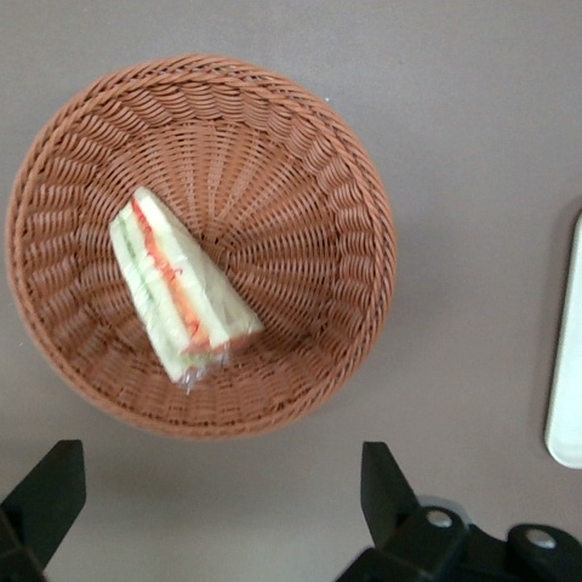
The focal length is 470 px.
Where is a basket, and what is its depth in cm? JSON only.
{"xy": [66, 182], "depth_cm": 35.9}
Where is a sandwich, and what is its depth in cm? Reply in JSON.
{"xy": [181, 287], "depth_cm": 31.1}
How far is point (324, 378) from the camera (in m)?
0.38
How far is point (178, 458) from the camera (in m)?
0.47
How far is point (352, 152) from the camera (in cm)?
32.3
